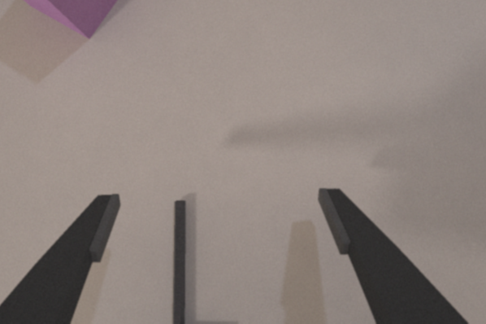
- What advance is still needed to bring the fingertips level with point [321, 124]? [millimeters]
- about 30 millimeters
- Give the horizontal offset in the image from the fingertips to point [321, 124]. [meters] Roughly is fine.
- right 0.04 meters
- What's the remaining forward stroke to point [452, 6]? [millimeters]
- about 51 millimeters
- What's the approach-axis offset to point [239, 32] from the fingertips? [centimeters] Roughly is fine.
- about 6 centimeters
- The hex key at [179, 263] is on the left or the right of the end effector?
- left
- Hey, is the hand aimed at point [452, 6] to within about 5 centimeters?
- no
